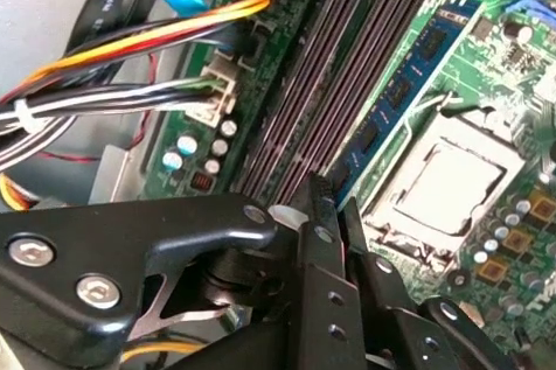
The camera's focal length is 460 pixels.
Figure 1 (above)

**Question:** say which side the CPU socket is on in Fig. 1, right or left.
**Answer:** right

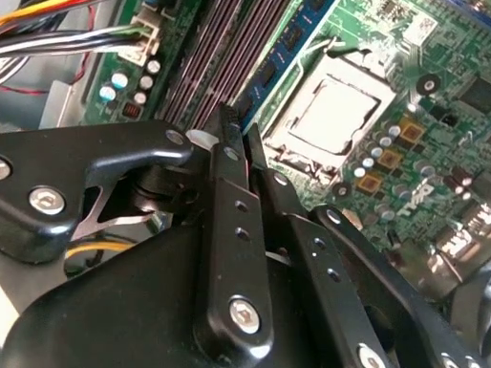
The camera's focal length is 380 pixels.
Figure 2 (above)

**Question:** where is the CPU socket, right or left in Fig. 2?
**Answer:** right

